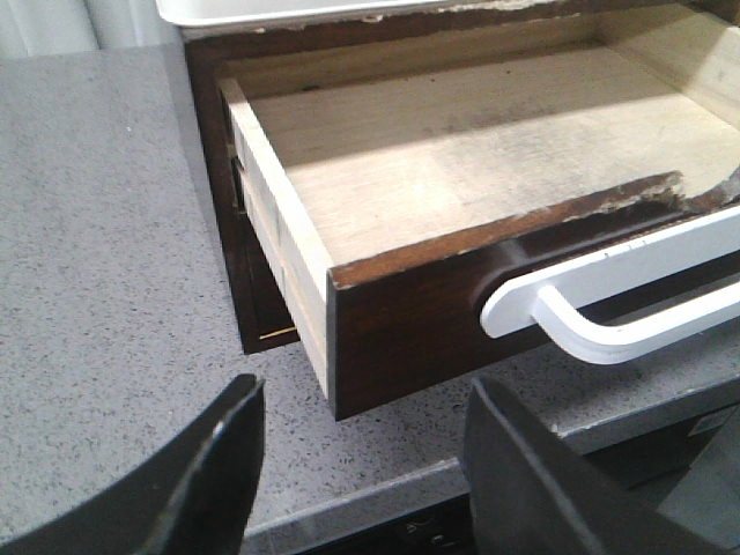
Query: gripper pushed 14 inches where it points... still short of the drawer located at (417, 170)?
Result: no
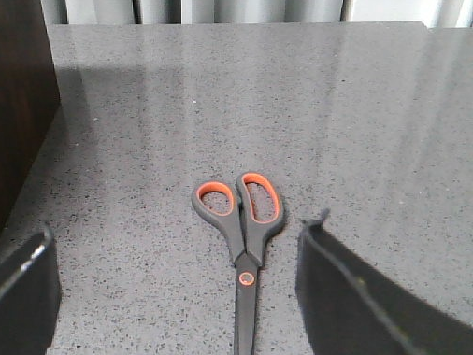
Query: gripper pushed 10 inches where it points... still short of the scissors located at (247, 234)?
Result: no
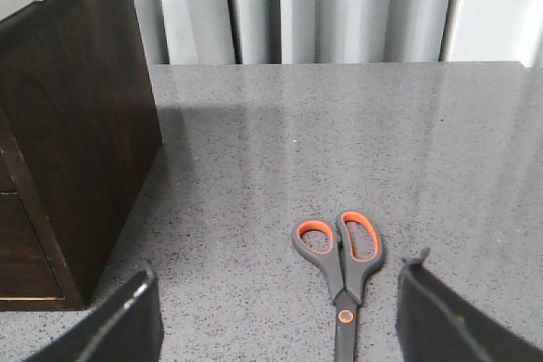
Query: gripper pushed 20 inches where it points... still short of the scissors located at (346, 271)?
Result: no
